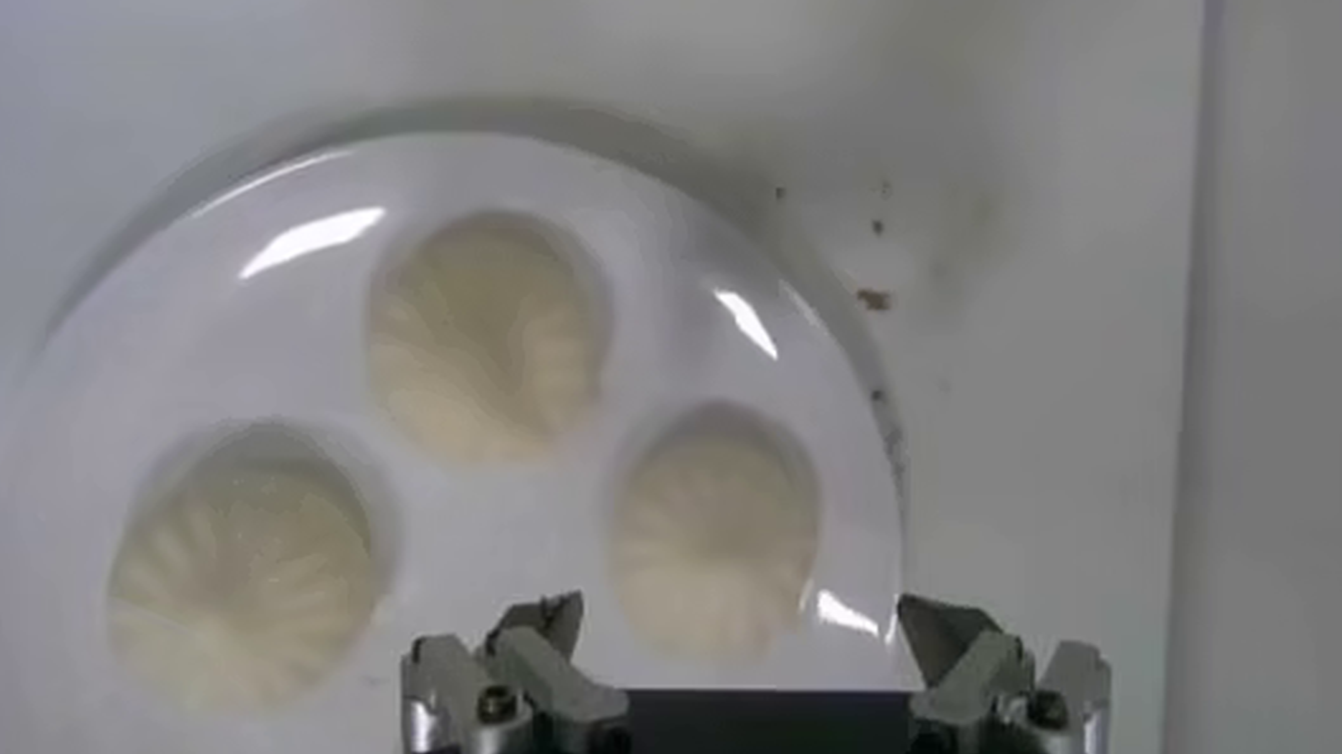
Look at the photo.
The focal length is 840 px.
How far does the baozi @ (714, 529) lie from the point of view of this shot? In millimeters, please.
324 mm, roughly.
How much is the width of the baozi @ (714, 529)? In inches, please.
Probably around 3.1 in.
